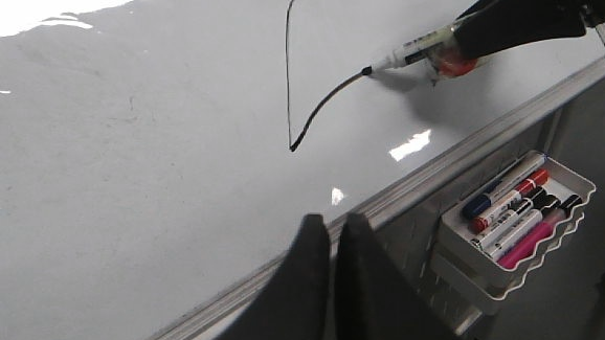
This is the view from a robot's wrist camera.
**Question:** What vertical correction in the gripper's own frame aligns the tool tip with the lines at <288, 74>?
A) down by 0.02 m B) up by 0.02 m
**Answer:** A

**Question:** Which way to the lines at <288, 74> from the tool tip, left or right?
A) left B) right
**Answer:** A

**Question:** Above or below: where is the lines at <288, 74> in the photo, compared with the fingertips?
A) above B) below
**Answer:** A

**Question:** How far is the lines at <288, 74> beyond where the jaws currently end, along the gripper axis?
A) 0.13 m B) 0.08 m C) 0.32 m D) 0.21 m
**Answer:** D

